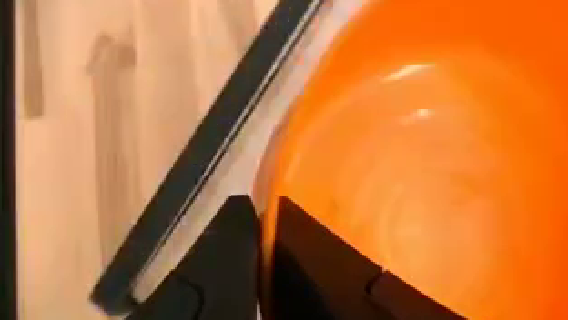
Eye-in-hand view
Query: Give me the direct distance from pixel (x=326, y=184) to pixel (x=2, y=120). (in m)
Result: My estimate is 0.358 m.
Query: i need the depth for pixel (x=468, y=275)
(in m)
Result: 0.150 m.
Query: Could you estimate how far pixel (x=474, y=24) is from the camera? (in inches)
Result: The camera is 5.5 in from pixel (x=474, y=24).
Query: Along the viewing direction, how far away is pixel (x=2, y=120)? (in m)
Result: Roughly 0.421 m from the viewpoint.
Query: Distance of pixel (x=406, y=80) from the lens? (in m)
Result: Close to 0.146 m.
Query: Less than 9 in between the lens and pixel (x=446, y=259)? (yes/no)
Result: Yes
